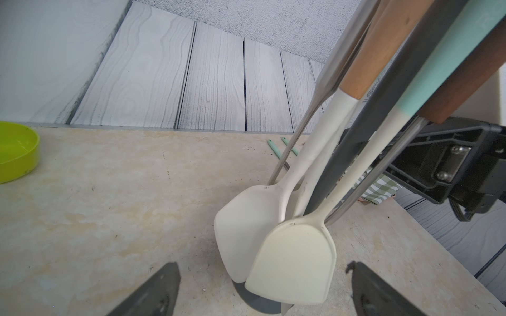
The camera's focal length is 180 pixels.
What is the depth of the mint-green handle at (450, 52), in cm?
8.7
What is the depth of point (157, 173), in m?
0.372
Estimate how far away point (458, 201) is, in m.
0.150
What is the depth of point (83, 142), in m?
0.367
